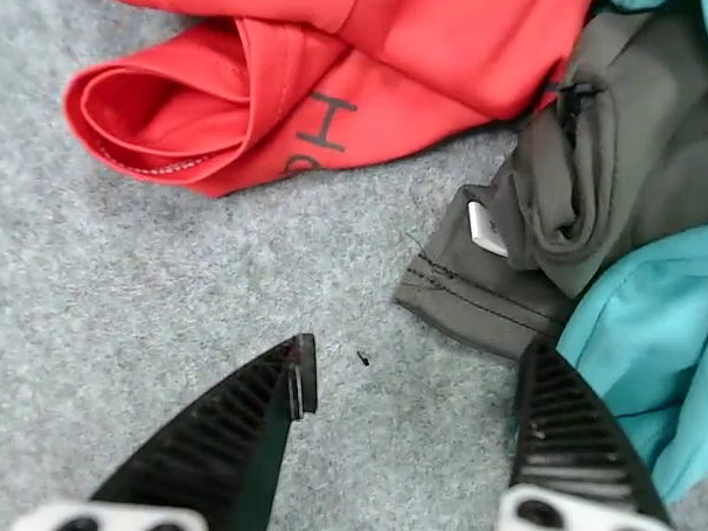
depth order the bunched red shirt near (325,71) vs the spot at (256,252) - farther: the spot at (256,252)
larger camera distance the spot at (438,410) or the spot at (552,420): the spot at (438,410)
range the bunched red shirt near (325,71) to the spot at (256,252): 6.6 cm
